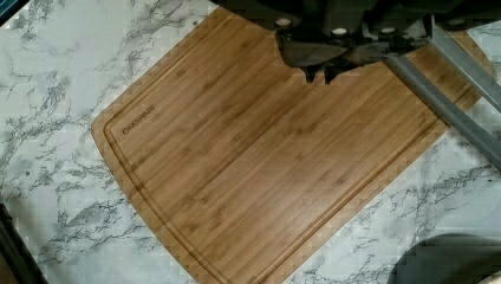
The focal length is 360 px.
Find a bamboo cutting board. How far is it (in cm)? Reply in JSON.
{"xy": [248, 165], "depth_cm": 42.3}
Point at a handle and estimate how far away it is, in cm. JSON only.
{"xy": [447, 103], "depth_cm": 39.1}
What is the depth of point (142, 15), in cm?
46.5
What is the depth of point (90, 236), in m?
0.435
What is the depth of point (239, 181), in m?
0.421
